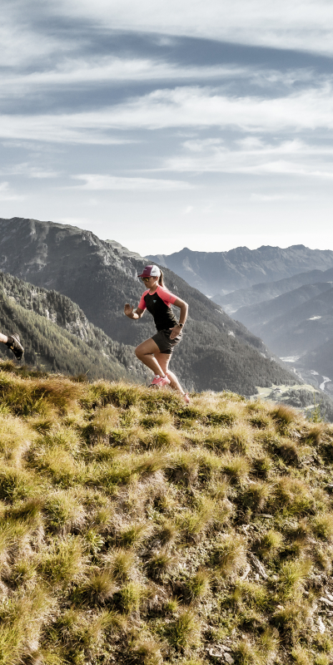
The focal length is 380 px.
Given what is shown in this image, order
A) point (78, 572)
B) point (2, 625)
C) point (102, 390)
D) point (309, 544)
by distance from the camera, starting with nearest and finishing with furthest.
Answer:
point (2, 625) < point (78, 572) < point (309, 544) < point (102, 390)

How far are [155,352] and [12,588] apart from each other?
602cm

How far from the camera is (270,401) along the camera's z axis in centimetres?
1021

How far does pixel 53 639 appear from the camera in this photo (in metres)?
4.30

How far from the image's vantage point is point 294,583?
19.8ft

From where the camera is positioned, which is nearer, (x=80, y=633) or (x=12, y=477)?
(x=80, y=633)

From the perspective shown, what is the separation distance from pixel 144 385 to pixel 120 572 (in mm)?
5092

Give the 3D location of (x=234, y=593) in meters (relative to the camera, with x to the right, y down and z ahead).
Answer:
(1.03, 3.97, 5.65)

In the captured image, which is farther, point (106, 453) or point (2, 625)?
point (106, 453)

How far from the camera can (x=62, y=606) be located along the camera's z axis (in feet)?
15.2

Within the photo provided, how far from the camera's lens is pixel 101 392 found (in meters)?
8.82

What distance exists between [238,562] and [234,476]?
1.68 m

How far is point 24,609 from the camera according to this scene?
4253 millimetres

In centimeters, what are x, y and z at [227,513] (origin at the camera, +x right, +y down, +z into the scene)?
(111, 330, 681)

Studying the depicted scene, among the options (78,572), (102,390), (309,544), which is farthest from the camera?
(102,390)

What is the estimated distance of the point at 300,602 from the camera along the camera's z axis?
5812 millimetres

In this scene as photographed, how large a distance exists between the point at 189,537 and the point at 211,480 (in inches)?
52.2

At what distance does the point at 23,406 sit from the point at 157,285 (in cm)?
411

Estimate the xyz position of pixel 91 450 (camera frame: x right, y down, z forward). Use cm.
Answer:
(-141, 223, 704)

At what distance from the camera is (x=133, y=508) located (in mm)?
6102

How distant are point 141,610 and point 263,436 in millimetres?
4812

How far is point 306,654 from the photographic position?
521cm

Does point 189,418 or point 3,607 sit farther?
point 189,418
